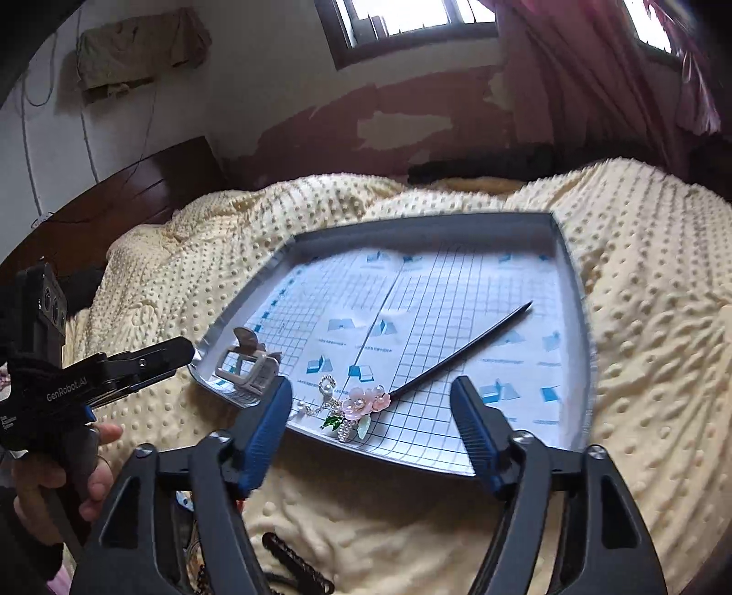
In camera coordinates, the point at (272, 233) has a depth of 434 mm.
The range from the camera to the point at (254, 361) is 230 mm.
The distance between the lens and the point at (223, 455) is 65 mm.
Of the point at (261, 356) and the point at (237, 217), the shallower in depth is the point at (261, 356).
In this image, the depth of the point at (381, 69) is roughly 773 mm.
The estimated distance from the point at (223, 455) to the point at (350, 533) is 109 mm.
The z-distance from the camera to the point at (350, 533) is 123 mm.
